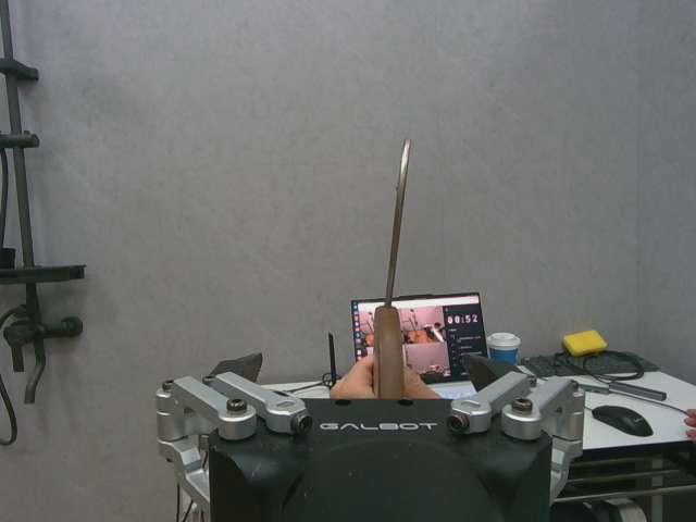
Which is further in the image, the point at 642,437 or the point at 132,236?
the point at 132,236

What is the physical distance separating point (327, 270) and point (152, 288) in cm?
53.1

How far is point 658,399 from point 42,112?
1825mm

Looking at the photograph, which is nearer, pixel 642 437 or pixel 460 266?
pixel 642 437

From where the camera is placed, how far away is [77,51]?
3.995 ft

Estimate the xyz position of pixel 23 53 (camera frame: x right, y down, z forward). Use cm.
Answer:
(-92.0, -60.1, 121.0)

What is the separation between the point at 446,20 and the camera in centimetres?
128.4

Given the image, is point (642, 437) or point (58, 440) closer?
point (642, 437)

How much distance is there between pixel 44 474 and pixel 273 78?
4.563 feet

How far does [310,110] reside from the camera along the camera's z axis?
1.27 m

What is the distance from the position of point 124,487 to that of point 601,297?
163.7cm

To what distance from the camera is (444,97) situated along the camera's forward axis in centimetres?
130.0

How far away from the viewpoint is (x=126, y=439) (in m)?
1.30

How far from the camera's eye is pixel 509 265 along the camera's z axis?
1.35m

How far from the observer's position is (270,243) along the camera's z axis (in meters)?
1.29

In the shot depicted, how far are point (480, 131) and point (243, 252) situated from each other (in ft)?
2.69

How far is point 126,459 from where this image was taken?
1.30 m

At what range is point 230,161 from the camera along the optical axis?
49.92 inches

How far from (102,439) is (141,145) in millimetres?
906

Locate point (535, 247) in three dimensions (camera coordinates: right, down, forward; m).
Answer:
(0.610, -0.052, 1.355)

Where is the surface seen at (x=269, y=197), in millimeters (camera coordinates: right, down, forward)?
(-227, -200, 1283)
